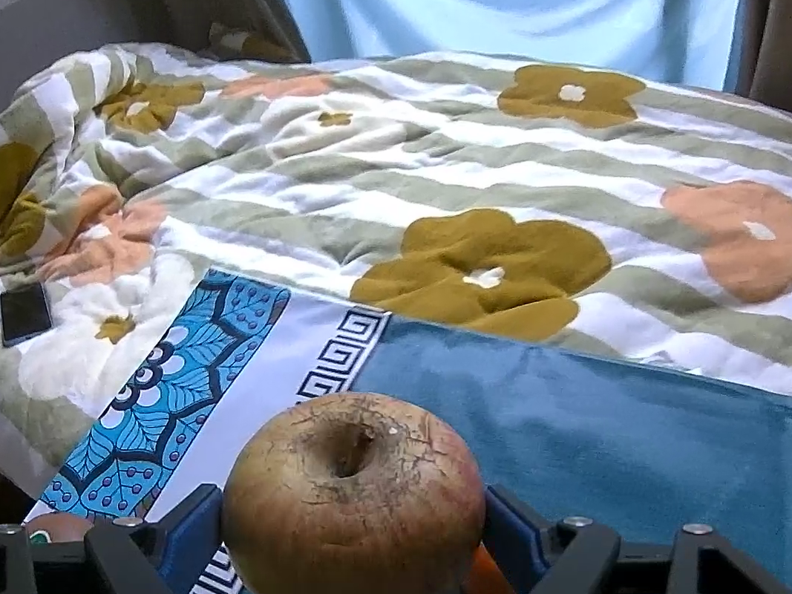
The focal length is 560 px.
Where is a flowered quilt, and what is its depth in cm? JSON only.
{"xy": [598, 212], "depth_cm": 64.3}
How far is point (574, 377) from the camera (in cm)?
26.6
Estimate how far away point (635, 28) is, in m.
1.061
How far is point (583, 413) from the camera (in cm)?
25.0
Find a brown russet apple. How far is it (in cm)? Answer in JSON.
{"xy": [355, 500], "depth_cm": 11.3}
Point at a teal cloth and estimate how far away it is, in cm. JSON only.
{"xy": [561, 446], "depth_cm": 24.1}
